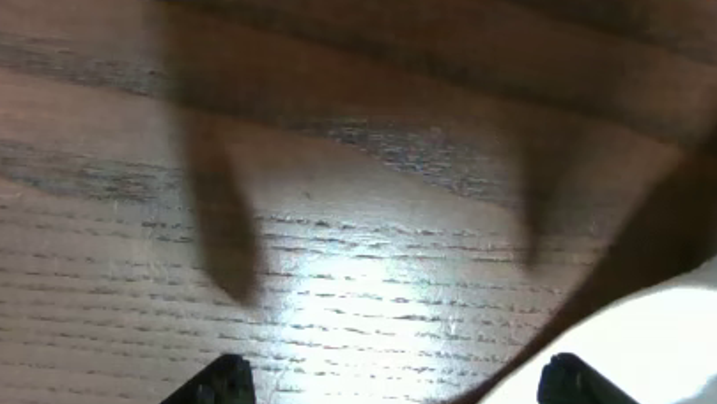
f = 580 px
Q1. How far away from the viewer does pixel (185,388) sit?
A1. 3.2 inches

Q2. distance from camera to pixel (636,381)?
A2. 4.6 inches

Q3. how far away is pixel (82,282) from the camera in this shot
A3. 4.3 inches

